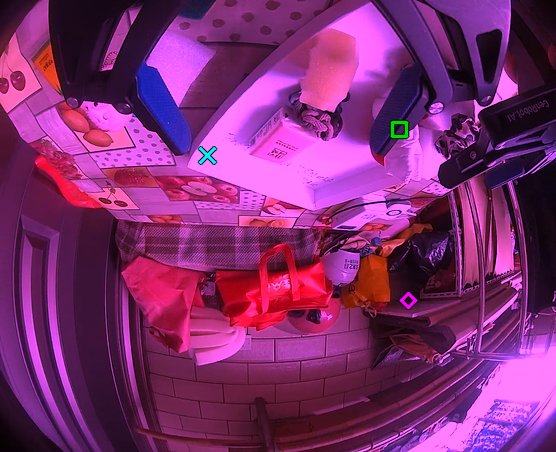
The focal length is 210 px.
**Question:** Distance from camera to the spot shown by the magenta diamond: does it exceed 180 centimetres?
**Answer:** No

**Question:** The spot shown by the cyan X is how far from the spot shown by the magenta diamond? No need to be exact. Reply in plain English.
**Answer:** I'd say 125 centimetres.

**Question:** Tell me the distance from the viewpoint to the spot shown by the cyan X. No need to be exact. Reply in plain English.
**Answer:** The camera is 25 centimetres from the spot shown by the cyan X.

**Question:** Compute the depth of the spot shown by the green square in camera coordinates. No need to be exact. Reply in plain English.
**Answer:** 8 centimetres or so.

